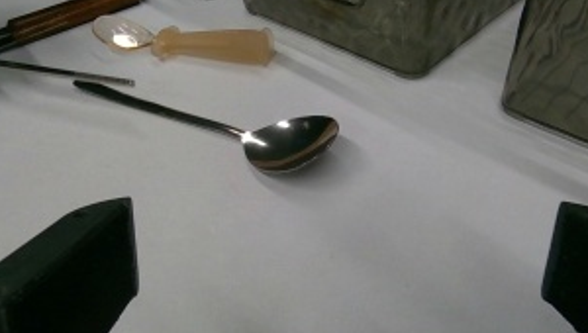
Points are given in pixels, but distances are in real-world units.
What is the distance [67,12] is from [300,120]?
241 mm

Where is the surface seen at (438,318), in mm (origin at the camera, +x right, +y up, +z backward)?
(46, -49, -135)

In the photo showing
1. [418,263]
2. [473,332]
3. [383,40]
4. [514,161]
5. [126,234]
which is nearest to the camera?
[126,234]

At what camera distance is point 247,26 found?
0.29 m

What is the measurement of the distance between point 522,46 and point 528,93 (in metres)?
0.02

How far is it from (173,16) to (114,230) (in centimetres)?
26.9

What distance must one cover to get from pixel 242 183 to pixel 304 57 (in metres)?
0.10

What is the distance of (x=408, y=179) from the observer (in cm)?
17.9

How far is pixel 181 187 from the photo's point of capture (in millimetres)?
193

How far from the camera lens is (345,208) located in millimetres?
173

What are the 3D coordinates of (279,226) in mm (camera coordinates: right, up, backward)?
(-6, -24, -170)

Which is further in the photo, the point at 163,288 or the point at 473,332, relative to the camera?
the point at 163,288

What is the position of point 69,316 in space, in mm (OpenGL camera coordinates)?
(-36, -24, -68)

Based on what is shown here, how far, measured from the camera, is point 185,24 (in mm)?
303

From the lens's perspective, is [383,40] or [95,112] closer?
[383,40]

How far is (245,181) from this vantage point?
0.19 meters

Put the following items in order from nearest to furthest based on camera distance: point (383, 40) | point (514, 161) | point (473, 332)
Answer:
point (473, 332), point (514, 161), point (383, 40)

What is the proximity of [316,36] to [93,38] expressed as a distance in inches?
6.58

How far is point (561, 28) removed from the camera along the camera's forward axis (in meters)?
0.16

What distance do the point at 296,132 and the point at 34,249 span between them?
0.427ft

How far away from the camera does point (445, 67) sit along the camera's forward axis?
229 millimetres

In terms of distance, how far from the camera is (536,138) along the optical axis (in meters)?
0.19

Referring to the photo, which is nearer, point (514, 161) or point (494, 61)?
point (514, 161)
